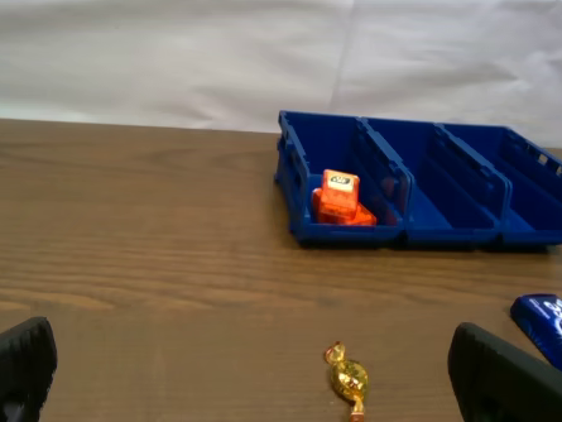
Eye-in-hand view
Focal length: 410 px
Query: What forward advance puts the fingertips level with the tray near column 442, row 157? I need it in centimetres.
Result: 38.6
Query: depth of the orange candy
I need it in centimetres.
Result: 39.4
Query: Left/right offset of the tray with respect to the end effector? I need it in centimetres.
Result: right: 20.6
Query: left or right of the jaws: the orange candy
Result: right
